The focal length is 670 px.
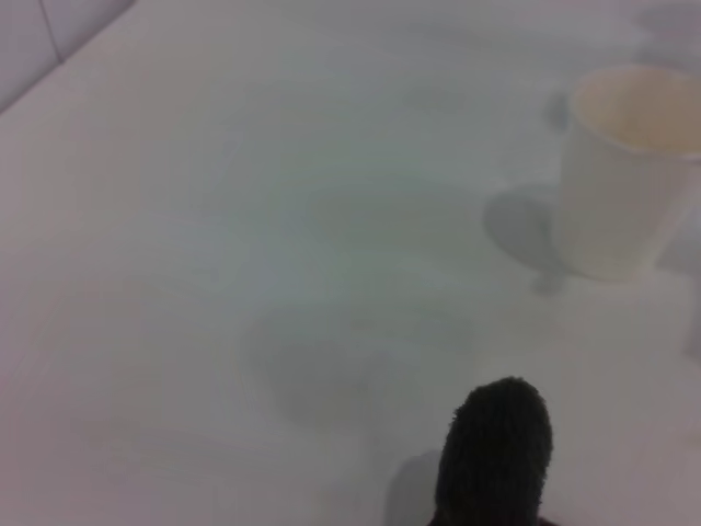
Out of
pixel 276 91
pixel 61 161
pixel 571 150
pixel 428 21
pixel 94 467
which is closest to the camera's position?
pixel 94 467

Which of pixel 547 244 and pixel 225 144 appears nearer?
pixel 547 244

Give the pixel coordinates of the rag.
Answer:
(495, 450)

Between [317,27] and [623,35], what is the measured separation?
228 mm

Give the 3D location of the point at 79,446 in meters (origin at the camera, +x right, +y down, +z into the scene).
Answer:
(-0.101, 0.069, 0.258)

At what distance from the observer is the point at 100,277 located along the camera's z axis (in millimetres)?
319

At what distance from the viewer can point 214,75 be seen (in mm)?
450

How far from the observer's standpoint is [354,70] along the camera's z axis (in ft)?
1.507

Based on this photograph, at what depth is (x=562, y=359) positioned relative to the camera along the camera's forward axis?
0.957 feet

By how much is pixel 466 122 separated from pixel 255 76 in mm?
144

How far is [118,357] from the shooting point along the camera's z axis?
28.7cm

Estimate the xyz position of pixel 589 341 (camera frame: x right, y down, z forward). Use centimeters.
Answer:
(11.0, 3.4, 30.0)

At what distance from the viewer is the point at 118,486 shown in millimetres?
247

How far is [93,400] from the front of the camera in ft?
0.893

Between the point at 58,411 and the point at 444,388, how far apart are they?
15.6cm

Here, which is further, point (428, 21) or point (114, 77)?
point (428, 21)

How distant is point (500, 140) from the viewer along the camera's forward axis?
1.329ft

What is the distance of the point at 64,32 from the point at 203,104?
0.120 m
